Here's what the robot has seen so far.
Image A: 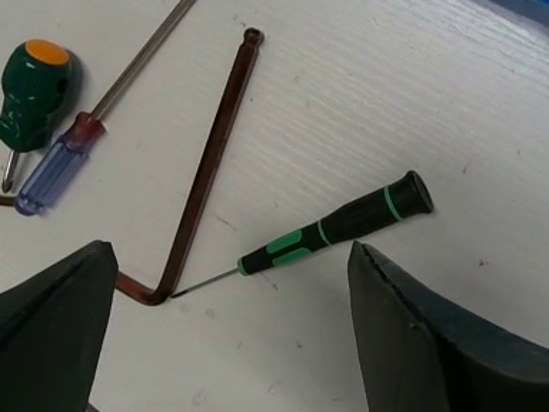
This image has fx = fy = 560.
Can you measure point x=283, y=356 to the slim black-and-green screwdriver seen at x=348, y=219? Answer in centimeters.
about 8.6cm

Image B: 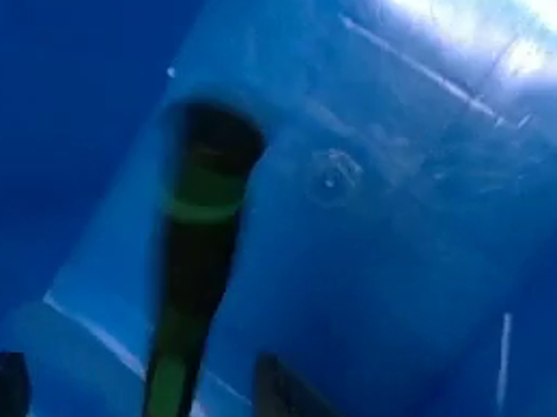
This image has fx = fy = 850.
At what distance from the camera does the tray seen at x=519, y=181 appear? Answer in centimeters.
about 24.6cm

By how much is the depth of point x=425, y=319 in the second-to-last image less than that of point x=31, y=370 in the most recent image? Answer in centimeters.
16.5cm

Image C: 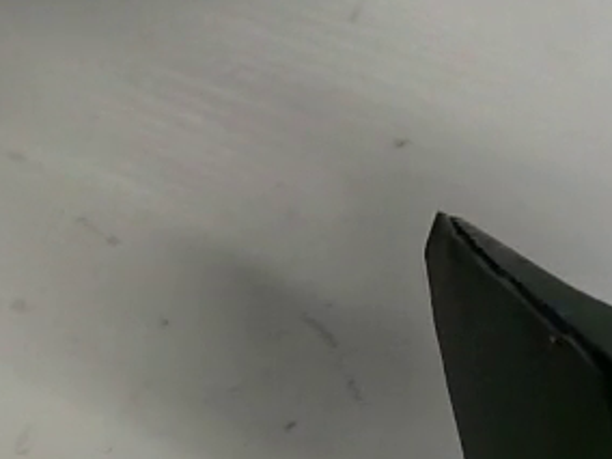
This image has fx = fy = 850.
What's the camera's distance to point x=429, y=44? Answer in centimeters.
about 25.0cm

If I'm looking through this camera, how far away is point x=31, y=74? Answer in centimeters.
about 26.2cm

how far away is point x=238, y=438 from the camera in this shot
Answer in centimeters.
about 29.6cm

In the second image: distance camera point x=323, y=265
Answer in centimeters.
about 26.5cm

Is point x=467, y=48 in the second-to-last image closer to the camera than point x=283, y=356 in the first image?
yes

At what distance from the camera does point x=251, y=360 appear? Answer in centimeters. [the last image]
about 28.7cm

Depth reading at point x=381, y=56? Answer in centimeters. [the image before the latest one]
about 25.4cm

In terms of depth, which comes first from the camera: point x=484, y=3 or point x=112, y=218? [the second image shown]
point x=484, y=3

